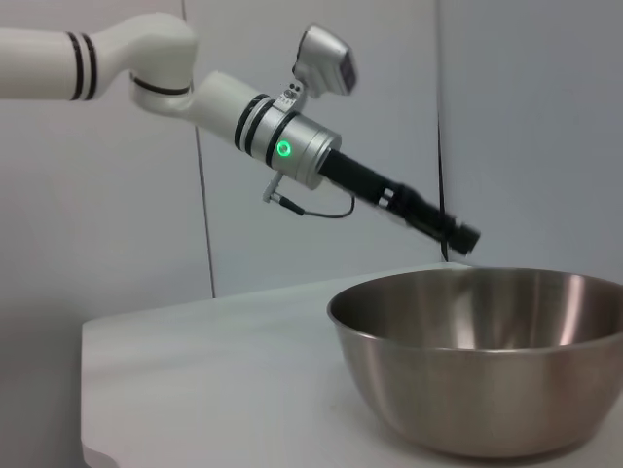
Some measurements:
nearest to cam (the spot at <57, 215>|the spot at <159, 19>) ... The spot at <159, 19>.
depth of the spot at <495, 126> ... 0.89 m.
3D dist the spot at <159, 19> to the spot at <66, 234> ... 0.40 m.
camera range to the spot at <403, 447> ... 0.42 m.
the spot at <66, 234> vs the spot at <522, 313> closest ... The spot at <522, 313>.
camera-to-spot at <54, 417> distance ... 0.84 m.
